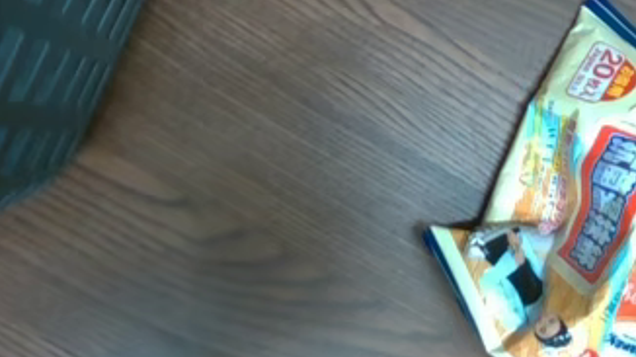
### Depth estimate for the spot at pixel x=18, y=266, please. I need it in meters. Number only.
0.393

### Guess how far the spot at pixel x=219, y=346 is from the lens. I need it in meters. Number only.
0.392

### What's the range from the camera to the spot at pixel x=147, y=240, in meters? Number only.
0.390

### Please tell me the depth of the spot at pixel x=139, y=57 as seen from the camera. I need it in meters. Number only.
0.386

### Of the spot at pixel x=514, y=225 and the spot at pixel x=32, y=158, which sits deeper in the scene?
spot at pixel x=514, y=225

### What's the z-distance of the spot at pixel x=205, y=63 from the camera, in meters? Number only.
0.385

